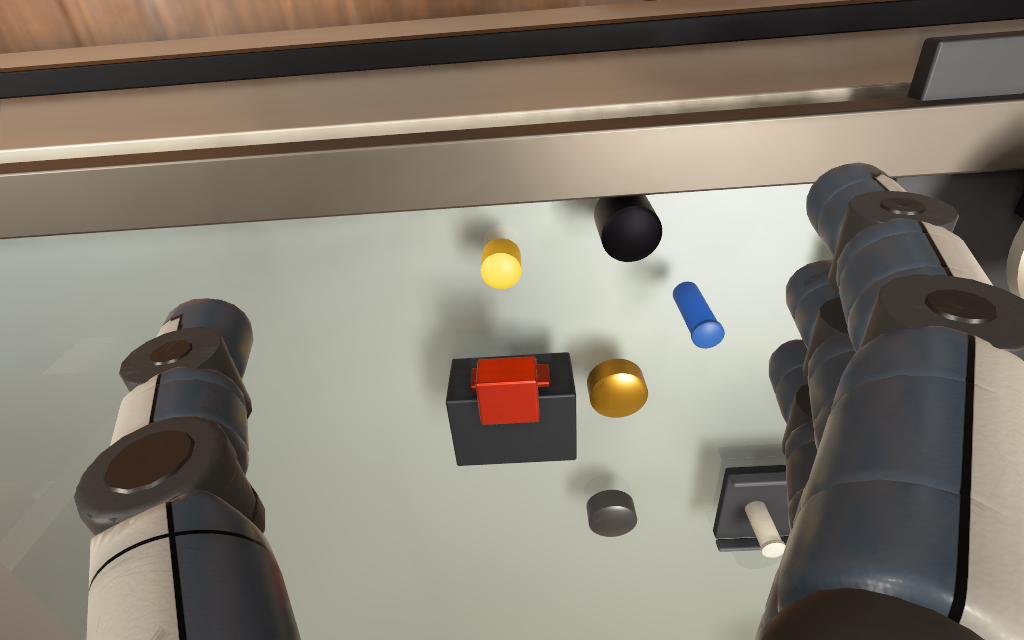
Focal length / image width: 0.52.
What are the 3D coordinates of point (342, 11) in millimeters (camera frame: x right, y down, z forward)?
(-329, -599, 1062)

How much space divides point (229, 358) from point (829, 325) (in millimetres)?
124

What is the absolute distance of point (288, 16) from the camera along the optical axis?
1067mm

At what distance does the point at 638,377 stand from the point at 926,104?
233 millimetres

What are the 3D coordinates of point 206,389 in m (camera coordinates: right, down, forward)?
(-0.058, 0.013, 0.105)

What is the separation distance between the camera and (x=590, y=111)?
35.2cm

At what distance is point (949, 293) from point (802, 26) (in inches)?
21.23

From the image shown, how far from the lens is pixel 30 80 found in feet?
1.697

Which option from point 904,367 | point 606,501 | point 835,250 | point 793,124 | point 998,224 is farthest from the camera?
point 606,501

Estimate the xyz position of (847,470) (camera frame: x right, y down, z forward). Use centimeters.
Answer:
(3.2, 1.4, 5.2)

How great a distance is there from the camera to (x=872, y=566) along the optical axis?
0.042 metres

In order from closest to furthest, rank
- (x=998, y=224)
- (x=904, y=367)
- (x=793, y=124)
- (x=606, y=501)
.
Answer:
(x=904, y=367)
(x=793, y=124)
(x=998, y=224)
(x=606, y=501)

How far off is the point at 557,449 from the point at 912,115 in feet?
0.966

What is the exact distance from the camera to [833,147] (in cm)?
30.6

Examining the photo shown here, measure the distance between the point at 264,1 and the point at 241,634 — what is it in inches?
49.77

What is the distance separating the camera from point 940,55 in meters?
0.290

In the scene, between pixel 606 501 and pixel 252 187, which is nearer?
pixel 252 187

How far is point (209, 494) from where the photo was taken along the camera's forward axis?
0.269ft

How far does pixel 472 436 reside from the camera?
15.45 inches

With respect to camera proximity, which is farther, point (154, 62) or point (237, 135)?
point (154, 62)

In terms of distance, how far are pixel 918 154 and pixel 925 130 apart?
1.3 cm

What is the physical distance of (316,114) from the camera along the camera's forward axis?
0.387 metres

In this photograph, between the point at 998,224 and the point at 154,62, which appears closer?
the point at 998,224
